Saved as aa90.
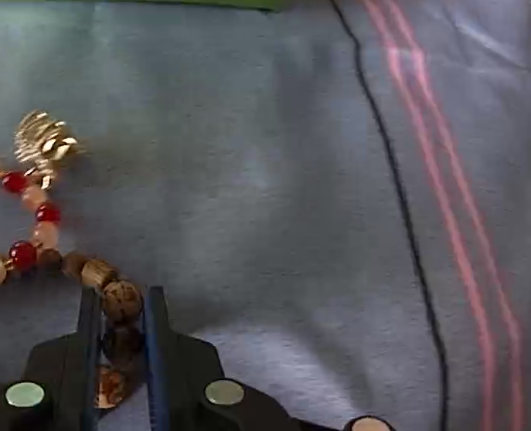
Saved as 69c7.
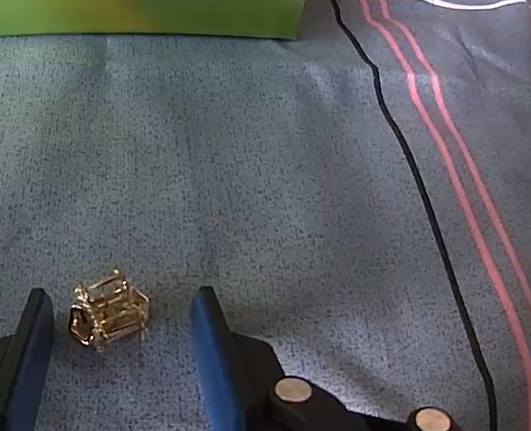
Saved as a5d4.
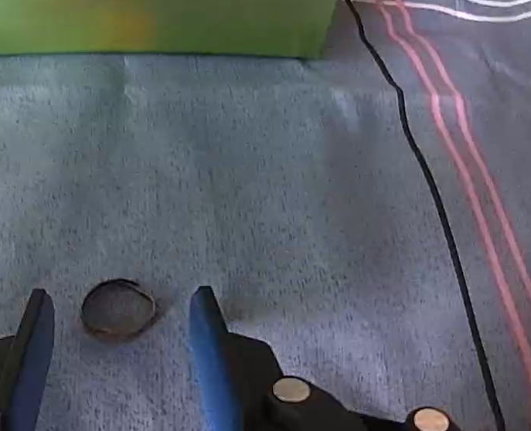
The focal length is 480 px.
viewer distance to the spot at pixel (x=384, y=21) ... 0.239 metres
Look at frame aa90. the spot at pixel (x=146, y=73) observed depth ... 0.177 metres
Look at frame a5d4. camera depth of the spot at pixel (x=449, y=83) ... 0.221 metres
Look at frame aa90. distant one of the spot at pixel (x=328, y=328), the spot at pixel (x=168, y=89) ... the spot at pixel (x=168, y=89)
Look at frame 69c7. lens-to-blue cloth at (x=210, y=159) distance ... 0.165 metres
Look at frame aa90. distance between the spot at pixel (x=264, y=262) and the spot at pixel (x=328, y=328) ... 0.029 metres
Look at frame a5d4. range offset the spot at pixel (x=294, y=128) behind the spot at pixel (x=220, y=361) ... 0.091 metres
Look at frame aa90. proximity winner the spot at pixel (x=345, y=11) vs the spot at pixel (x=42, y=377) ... the spot at pixel (x=42, y=377)
